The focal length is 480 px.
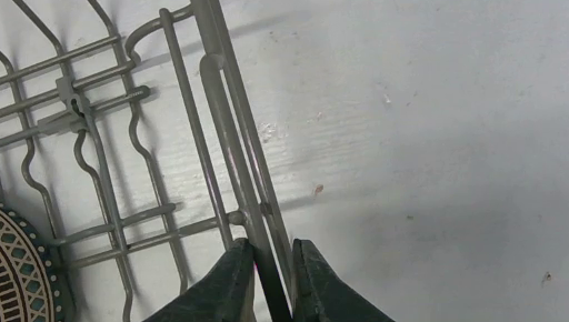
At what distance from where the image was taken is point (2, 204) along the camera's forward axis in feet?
0.71

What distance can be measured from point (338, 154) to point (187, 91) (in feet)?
0.26

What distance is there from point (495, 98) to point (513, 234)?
0.06 meters

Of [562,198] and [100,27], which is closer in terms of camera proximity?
[562,198]

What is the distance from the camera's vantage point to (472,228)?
0.21 meters

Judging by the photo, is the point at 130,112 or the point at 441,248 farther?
the point at 130,112

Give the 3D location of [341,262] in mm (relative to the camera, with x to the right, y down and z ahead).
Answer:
(26, 47, 220)

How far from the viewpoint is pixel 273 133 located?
226mm

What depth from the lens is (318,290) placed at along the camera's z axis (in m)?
0.10

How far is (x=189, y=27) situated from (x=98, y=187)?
0.09 meters

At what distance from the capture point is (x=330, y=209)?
22.1 cm

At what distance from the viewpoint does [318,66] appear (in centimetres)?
22.3

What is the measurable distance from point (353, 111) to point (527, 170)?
0.08 m

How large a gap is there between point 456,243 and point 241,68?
0.13 metres

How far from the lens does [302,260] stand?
0.393 feet

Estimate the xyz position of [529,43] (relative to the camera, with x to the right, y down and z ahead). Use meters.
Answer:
(0.105, -0.050, 0.210)

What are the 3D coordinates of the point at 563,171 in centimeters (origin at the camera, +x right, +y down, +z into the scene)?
(12.0, 0.5, 20.6)

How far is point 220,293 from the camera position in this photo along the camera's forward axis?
96mm

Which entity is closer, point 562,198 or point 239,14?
point 562,198

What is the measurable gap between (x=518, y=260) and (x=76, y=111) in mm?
219

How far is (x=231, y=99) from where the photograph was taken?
22.6 cm
